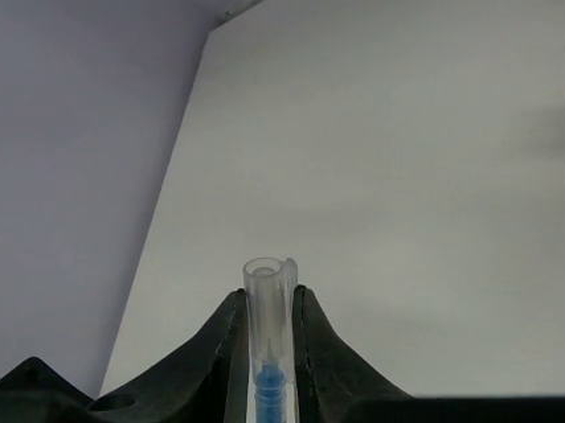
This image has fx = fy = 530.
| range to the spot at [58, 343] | 27 in |
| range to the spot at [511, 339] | 12 in |
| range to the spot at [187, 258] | 25 in |
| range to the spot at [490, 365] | 12 in |
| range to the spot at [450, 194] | 15 in |
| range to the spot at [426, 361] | 13 in |
